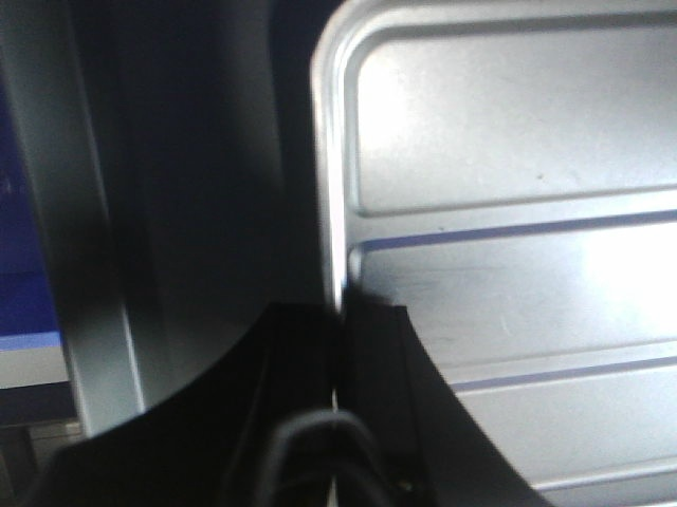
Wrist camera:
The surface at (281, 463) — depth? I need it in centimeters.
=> 7.5 centimeters
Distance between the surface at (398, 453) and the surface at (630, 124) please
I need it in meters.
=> 0.089 meters
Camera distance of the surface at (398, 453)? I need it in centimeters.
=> 7.1 centimeters
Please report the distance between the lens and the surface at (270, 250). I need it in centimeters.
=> 12.7 centimeters
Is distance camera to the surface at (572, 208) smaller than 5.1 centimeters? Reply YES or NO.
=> NO
